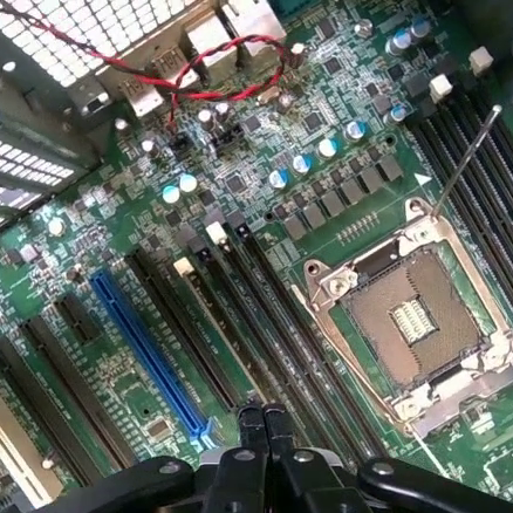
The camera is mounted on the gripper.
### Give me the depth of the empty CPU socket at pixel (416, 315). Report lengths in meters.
0.222 m.

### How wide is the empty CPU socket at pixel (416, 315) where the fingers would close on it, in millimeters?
49 mm.

